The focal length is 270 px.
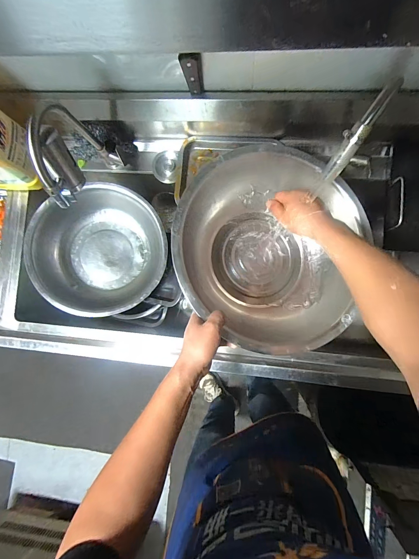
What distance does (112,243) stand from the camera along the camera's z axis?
80.2 cm

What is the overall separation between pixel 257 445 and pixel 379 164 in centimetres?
72.8

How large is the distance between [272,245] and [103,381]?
71.70 inches

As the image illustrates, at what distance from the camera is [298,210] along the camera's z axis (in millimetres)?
478

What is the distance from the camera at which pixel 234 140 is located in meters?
0.67

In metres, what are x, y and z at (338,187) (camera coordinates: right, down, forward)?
(0.255, -0.181, 0.542)

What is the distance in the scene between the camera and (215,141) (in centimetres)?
67.6

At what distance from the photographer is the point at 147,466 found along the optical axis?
0.35 meters

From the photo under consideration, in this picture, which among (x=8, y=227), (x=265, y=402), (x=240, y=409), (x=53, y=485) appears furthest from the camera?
(x=53, y=485)

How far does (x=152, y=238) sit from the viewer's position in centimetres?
77.2

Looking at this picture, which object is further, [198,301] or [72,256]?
[72,256]

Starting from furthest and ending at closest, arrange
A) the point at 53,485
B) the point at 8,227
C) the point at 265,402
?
the point at 53,485 → the point at 265,402 → the point at 8,227

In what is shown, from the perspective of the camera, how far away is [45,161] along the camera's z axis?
47.2 centimetres

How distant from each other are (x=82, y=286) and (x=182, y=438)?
3.319 ft

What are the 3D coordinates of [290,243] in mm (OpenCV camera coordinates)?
(188, -84, 631)

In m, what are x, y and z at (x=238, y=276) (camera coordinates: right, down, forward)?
(0.064, -0.006, 0.604)

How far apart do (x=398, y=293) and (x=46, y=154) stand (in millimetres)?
570

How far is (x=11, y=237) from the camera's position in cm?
73.4

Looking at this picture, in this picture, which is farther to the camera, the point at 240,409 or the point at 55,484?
the point at 55,484

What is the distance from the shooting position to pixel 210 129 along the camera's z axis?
0.68 m

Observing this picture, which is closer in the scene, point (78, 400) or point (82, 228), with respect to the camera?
point (82, 228)

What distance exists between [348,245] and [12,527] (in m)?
1.69

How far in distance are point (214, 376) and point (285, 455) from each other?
0.81m
